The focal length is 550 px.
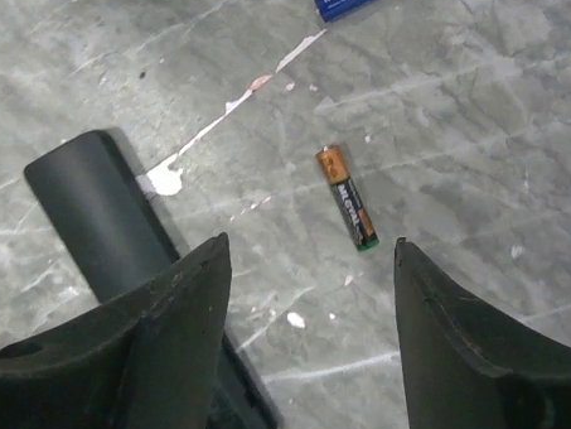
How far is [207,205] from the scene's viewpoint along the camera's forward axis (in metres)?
0.229

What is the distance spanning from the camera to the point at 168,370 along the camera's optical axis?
9.5 centimetres

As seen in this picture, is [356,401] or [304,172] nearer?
[304,172]

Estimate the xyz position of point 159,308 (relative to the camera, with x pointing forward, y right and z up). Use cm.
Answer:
(9.7, -2.1, -1.6)

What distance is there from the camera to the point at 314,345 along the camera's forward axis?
236 millimetres

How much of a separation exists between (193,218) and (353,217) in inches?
2.65

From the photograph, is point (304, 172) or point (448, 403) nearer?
point (448, 403)

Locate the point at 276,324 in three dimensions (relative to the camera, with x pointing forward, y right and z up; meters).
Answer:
(0.237, -0.003, -0.046)

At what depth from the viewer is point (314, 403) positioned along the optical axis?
0.797ft

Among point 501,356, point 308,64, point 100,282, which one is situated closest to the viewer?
point 501,356

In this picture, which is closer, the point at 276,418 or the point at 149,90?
the point at 149,90

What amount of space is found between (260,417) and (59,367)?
18.7cm

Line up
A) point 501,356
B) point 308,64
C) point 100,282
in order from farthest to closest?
point 100,282 → point 308,64 → point 501,356

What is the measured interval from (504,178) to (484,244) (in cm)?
2.7

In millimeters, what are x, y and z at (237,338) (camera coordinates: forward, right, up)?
(241, -20, -53)

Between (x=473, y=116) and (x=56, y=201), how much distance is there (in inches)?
6.64

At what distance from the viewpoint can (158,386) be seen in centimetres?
9.0

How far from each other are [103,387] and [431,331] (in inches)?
1.90

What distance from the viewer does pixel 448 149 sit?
20.7 centimetres

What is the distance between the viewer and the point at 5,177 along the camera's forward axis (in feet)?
0.791

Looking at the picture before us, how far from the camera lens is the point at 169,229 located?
0.768ft

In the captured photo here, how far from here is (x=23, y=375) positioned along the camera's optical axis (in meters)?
0.055

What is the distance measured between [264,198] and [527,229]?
106 mm
